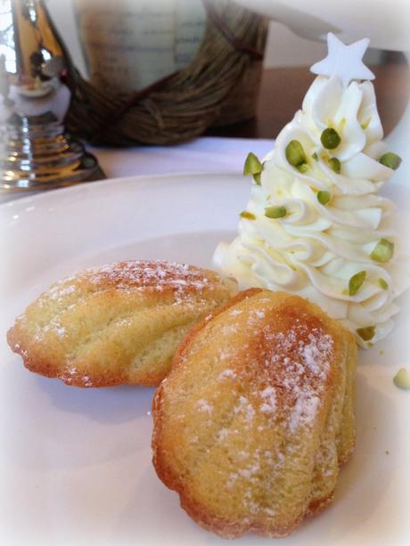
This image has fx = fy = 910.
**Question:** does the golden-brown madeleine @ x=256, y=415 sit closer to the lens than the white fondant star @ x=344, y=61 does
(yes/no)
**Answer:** yes

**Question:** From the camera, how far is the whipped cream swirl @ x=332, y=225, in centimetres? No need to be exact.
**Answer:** That's 29 centimetres.

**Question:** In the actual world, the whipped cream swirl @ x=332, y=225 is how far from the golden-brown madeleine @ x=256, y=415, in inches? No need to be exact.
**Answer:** It's about 3 inches.

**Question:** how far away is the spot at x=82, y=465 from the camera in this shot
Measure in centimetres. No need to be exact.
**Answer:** 25 centimetres from the camera.

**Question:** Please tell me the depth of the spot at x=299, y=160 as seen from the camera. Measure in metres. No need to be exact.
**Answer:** The camera is 0.29 metres from the spot at x=299, y=160.

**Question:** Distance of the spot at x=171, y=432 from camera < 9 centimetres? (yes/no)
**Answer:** no

